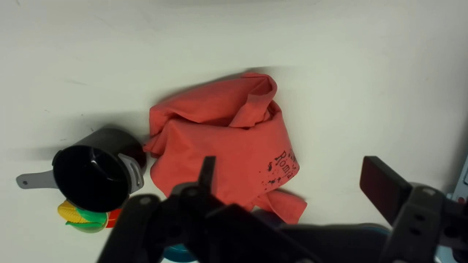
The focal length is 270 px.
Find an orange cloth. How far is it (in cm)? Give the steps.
Pixel: (220, 121)
Opposite edges: (153, 181), (290, 142)
Size in the image = √((290 − 153)² + (181 − 142)²) = 142 px
Actual size ≈ 21.6 cm
Depth = focal length × actual size / size in the image = 270 × 21.6 / 142 = 41.1 cm
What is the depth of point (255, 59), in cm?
39.5
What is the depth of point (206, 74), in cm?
40.7
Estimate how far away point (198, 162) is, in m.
0.39
